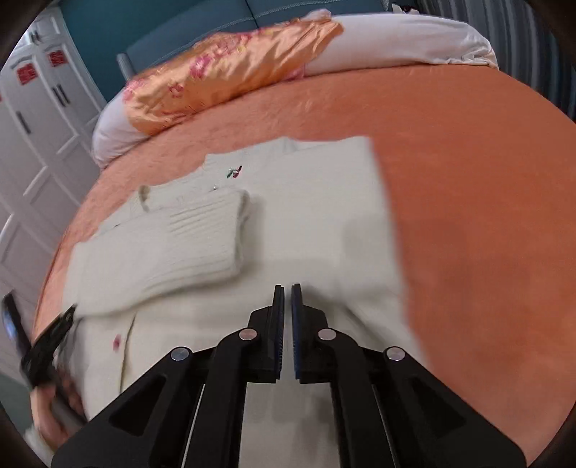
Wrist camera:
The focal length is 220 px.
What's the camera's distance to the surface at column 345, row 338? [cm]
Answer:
I'd estimate 7.3 cm.
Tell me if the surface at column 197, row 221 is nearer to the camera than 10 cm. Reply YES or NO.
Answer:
NO
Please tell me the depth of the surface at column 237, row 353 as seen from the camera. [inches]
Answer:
About 2.6 in.
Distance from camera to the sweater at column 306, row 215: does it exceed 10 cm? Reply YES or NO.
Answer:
YES
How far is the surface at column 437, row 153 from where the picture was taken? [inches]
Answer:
Somewhere near 7.0 in.
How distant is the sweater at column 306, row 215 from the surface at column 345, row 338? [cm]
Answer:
Approximately 10.2 cm.
